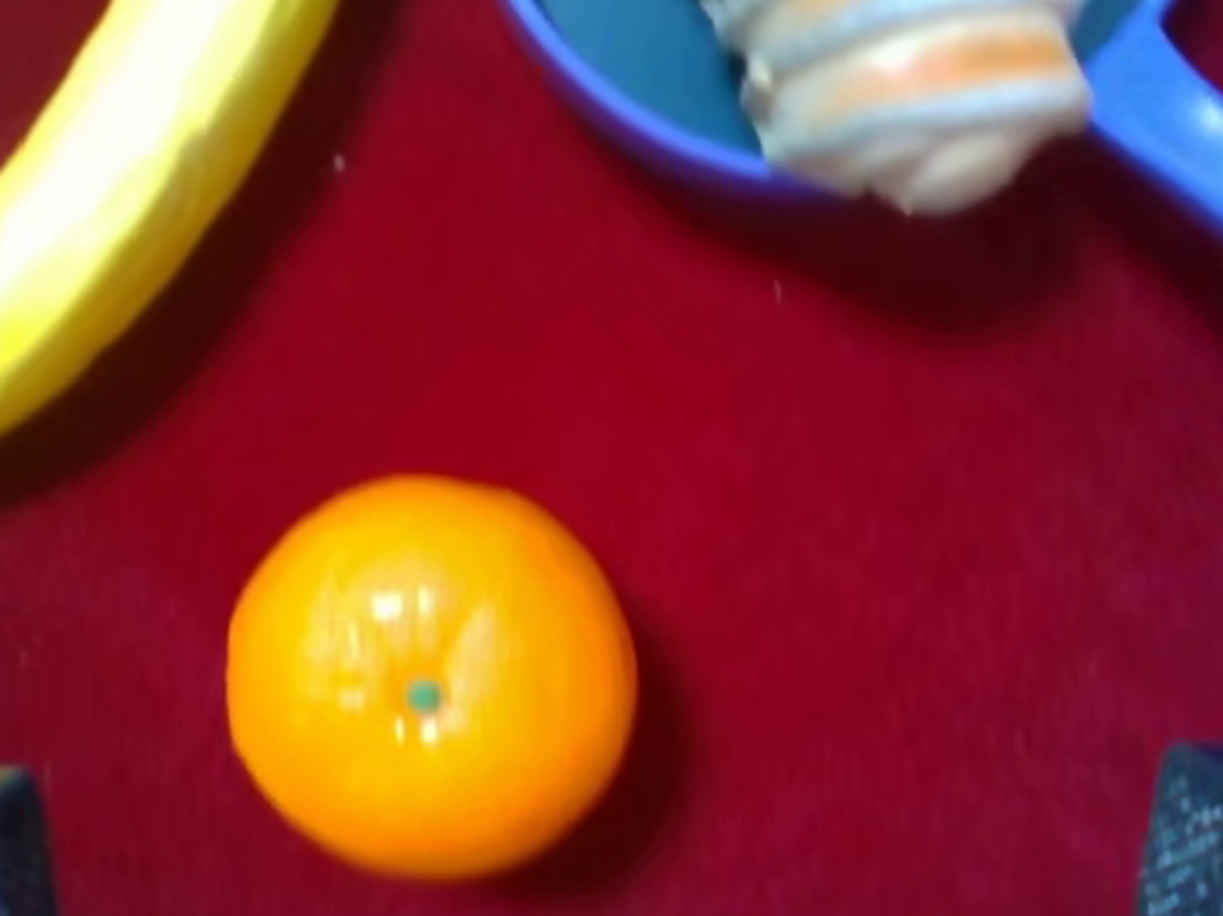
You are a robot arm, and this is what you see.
I need the width of the orange. (Unit: centimetres) A rough figure will do. Spell it out.

seven centimetres

How far back from the lens is the orange in centimetres? A rough figure will do. Spell it out.

twenty-four centimetres

